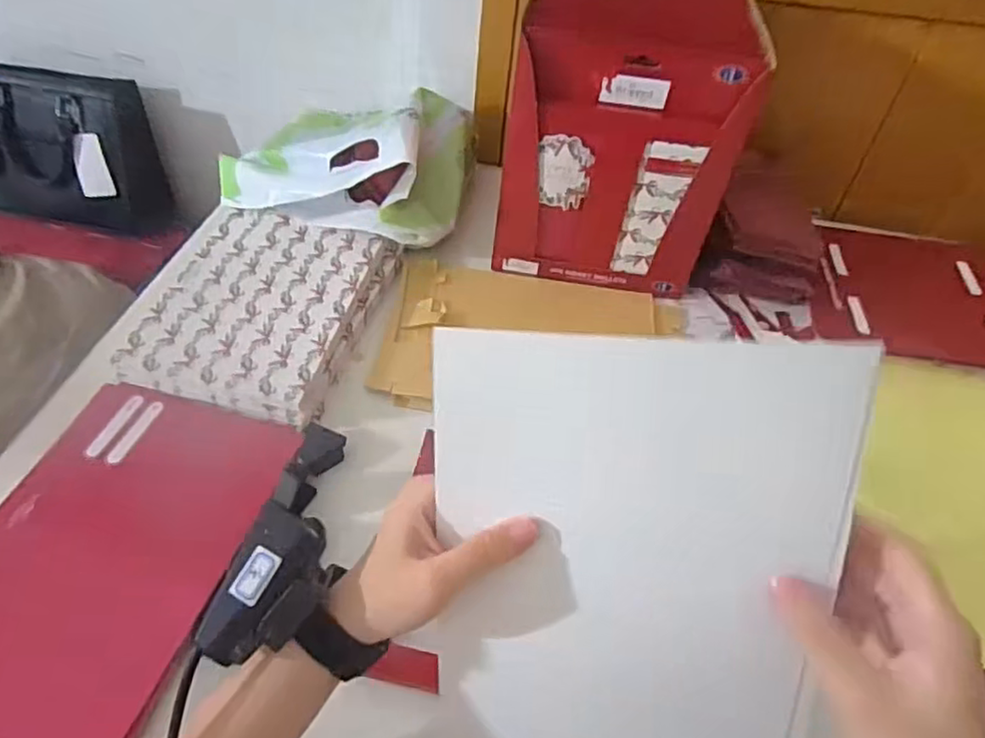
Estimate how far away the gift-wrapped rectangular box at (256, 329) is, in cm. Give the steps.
Edges: (112, 374), (401, 250)
True size: about 30.3 cm
Size in the image = sqrt((401 - 112)^2 + (374 - 250)^2) = 314 px
Focal length: about 660 px
Depth = focal length * true size / size in the image = 660 * 30.3 / 314 = 63.7 cm
